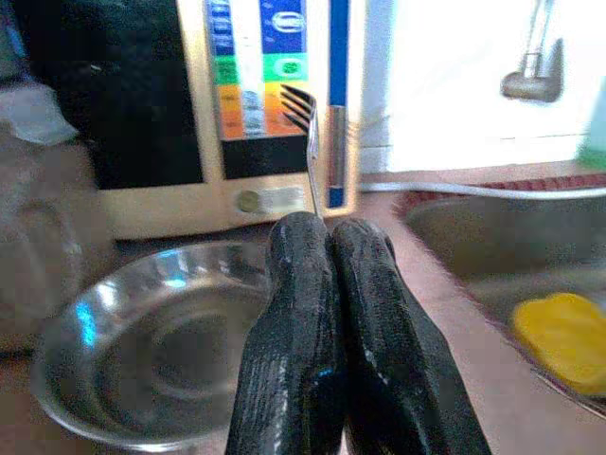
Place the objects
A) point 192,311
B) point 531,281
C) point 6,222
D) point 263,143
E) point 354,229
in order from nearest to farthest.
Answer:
1. point 354,229
2. point 6,222
3. point 192,311
4. point 263,143
5. point 531,281

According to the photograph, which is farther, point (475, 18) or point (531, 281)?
point (531, 281)

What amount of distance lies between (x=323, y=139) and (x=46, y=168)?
0.191 m

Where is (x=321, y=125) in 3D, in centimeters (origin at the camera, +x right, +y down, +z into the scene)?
(1.4, -8.2, 30.4)

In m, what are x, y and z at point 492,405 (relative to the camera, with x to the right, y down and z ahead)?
(0.096, 0.089, 0.191)

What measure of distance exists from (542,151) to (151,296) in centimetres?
56.4

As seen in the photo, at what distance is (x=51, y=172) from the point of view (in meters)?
0.207

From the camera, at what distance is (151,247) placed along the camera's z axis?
0.314 metres

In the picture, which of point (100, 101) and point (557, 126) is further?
point (557, 126)

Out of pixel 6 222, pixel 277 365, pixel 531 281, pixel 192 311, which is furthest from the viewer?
pixel 531 281

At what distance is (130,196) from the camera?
294mm

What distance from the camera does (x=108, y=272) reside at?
26.9cm

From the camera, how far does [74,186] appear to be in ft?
0.748

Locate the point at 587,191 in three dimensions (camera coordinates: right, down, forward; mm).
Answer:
(357, -46, 472)

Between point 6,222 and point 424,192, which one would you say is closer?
point 6,222

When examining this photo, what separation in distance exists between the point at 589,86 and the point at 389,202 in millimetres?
362

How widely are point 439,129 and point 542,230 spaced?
0.611 feet

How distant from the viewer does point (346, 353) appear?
6.6 cm

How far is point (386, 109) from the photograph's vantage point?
1.562ft

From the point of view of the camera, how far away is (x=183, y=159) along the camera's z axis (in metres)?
0.289

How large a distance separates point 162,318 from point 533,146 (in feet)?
1.801

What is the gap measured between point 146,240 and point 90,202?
69 millimetres

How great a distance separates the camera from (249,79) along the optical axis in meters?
0.275
